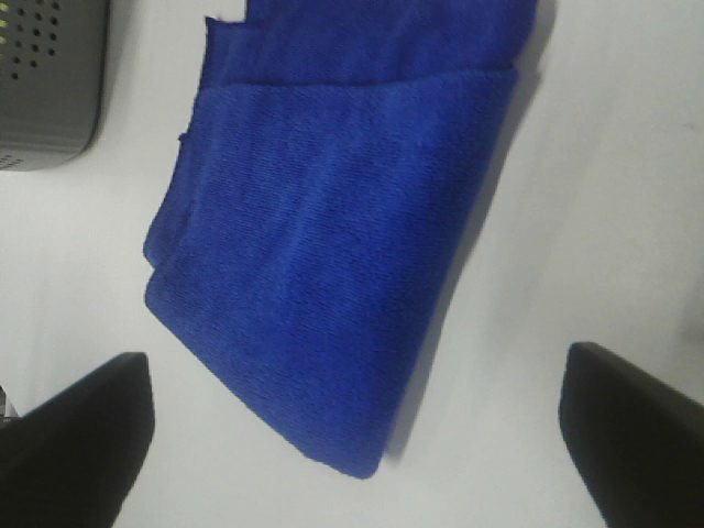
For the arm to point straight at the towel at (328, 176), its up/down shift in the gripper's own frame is 2.4 centimetres up.
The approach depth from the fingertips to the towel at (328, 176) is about 9.6 centimetres.
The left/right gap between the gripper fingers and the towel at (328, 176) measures 0.7 centimetres left.
